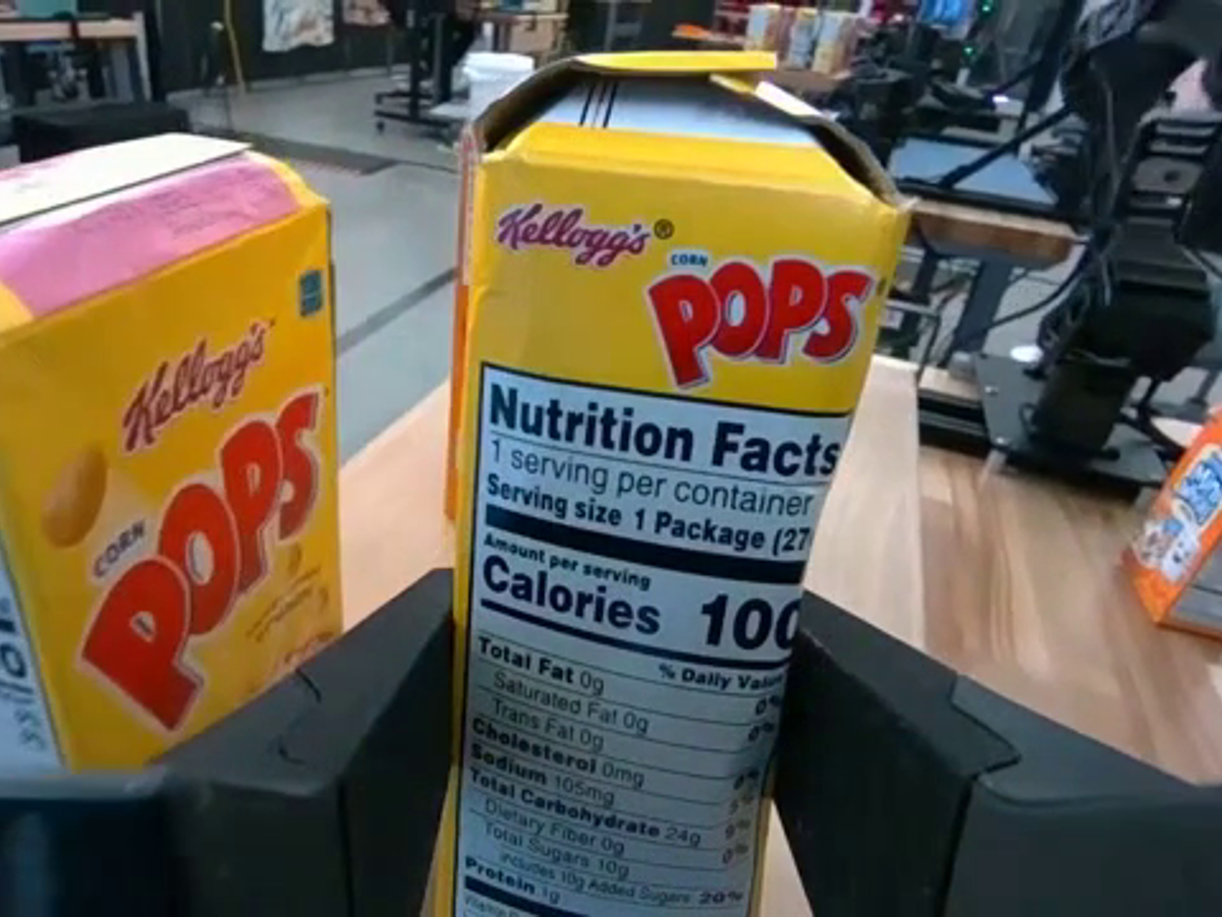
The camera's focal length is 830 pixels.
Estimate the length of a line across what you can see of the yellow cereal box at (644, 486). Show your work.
Actual size ≈ 3.5 cm
Edge pixels: (457, 478), (823, 494)
Apparent size = √((823 − 457)² + (494 − 478)²) = 366 px
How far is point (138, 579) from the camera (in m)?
0.110
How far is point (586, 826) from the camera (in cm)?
8.8
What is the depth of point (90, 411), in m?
0.095
